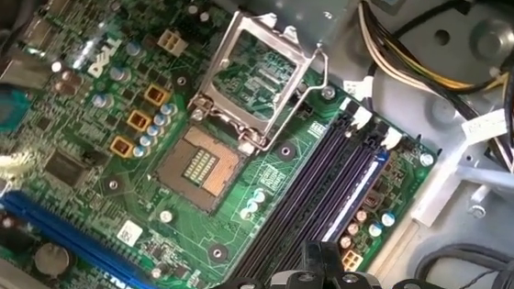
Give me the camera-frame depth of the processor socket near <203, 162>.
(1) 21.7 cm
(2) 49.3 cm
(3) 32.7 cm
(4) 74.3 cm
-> (1) 21.7 cm
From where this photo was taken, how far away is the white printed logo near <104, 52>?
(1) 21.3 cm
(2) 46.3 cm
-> (1) 21.3 cm
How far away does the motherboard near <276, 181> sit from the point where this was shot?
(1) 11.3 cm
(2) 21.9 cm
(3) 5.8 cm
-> (2) 21.9 cm
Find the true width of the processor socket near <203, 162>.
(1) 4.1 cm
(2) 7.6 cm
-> (1) 4.1 cm
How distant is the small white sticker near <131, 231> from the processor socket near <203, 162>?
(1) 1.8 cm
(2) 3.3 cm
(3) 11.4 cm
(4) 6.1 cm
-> (4) 6.1 cm
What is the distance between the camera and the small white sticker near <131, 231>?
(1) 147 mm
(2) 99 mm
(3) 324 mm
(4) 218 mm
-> (4) 218 mm
